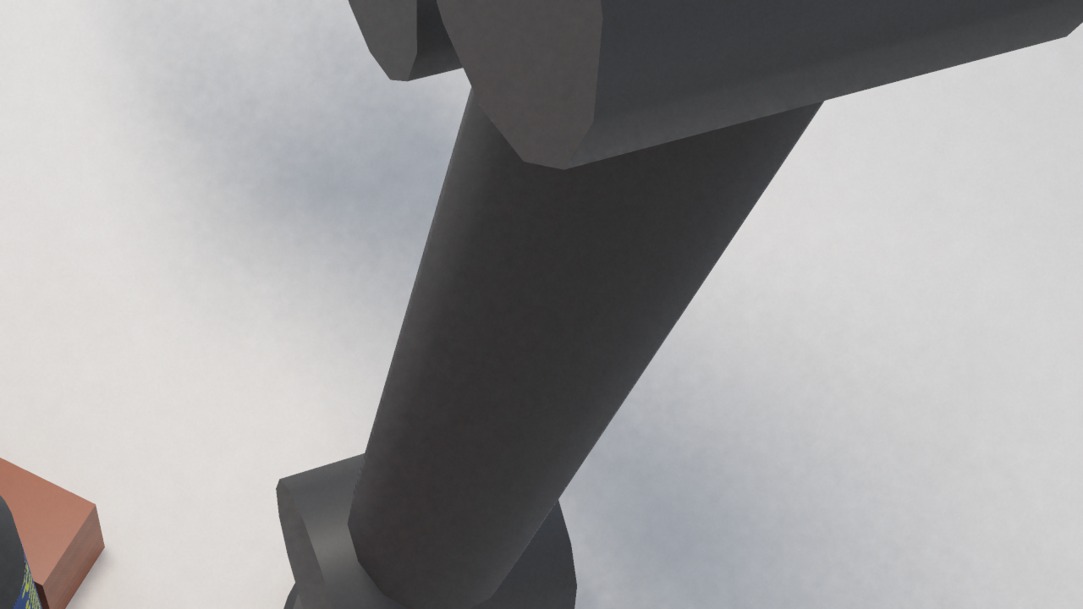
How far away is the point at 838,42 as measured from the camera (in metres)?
0.244

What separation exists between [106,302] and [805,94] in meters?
0.602

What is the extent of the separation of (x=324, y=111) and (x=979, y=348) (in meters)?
0.336

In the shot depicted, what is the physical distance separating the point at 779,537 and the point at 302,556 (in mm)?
256

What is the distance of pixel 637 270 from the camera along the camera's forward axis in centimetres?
33.5

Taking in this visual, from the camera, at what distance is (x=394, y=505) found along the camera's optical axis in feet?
1.694

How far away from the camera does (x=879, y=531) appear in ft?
2.637

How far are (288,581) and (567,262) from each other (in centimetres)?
45.3

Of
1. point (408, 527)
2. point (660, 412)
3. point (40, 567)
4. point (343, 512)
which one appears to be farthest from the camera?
point (660, 412)

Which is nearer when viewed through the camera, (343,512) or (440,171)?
(343,512)

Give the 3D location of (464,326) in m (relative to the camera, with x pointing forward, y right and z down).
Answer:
(0.387, -0.017, 0.005)

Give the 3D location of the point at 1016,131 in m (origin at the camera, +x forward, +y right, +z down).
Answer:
(0.927, 0.245, -0.089)

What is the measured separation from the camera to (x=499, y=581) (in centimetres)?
58.5

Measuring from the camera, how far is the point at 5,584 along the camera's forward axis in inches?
23.66

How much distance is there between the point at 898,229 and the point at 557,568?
34.6 centimetres

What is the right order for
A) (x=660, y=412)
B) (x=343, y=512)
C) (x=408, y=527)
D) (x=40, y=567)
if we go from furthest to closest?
(x=660, y=412)
(x=40, y=567)
(x=343, y=512)
(x=408, y=527)

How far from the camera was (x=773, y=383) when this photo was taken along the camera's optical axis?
835mm

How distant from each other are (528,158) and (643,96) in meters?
0.034

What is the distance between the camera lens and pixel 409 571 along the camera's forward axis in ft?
1.829

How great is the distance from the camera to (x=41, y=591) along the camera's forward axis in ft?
2.308

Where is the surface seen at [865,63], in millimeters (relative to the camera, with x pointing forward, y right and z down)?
(253, 45, -34)

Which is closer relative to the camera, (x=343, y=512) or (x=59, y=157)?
(x=343, y=512)
